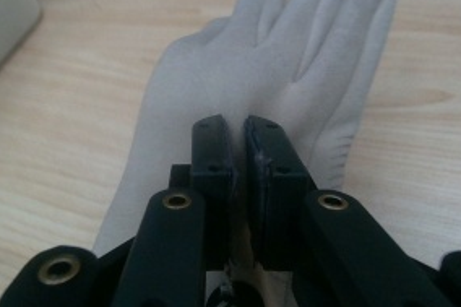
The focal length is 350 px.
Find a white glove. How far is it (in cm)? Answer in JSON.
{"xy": [280, 62], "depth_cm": 16.7}
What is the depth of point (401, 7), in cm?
23.6
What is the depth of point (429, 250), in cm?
14.9
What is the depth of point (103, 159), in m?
0.209
